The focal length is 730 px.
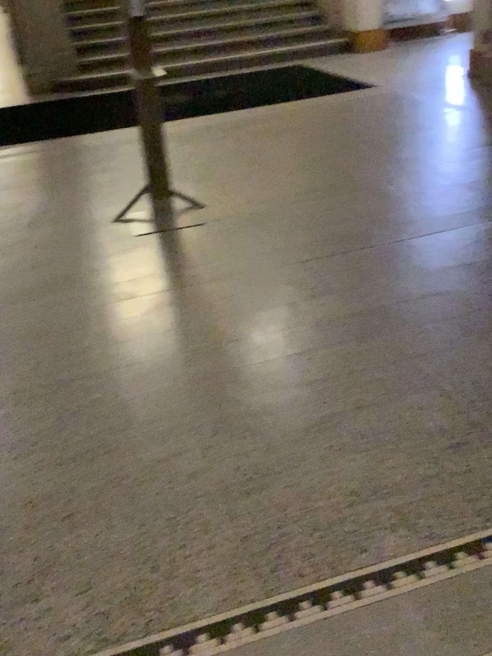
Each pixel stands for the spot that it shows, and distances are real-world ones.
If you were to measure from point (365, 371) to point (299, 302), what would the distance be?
1.95ft

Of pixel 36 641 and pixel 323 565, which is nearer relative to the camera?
pixel 36 641

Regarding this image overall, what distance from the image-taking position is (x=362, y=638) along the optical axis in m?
1.61

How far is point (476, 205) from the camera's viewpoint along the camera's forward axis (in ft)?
12.8

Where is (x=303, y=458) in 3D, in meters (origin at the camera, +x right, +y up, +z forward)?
(0.17, -0.38, 2.17)

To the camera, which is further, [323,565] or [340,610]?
[323,565]

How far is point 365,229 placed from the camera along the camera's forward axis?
3728 mm

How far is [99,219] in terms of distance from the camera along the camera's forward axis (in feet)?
13.9

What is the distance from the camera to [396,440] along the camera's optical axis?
7.23 feet

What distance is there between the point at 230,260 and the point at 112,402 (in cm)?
122

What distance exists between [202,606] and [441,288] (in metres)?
1.81

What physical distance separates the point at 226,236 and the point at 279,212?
0.42 m

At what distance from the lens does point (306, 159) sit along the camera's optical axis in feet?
16.1

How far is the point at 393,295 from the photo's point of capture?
3.04 m

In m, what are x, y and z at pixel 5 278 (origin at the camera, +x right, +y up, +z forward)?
(-1.19, 0.25, 3.59)

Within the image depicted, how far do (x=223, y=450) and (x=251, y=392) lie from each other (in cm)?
32

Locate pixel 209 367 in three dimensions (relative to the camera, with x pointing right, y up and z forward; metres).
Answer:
(-0.13, -0.14, 2.66)

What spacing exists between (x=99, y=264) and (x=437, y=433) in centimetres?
202

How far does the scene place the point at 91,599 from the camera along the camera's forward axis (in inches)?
69.2

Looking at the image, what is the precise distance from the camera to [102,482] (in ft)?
7.04
